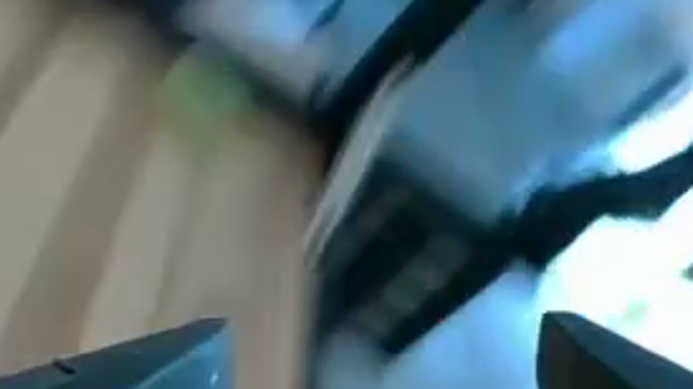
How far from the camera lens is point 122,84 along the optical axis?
615 millimetres

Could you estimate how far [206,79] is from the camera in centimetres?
69.1

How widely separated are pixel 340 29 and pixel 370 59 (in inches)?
1.42

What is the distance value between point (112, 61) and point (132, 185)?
130 millimetres

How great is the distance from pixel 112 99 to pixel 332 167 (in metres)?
0.193

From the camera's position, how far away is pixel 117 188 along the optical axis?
0.537 m

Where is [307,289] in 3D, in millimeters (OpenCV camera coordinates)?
(-30, 70, 600)

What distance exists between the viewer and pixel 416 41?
681mm

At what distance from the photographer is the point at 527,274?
0.814 meters

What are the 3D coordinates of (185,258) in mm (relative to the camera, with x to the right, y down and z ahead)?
(-106, 43, 535)

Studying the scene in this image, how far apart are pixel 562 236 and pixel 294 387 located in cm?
37.3

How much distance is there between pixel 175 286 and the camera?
0.511 metres

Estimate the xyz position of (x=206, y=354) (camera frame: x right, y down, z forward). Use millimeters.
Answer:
(-16, 19, 95)

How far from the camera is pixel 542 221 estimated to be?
800mm

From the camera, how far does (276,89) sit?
0.720 metres

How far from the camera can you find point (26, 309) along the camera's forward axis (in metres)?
0.426
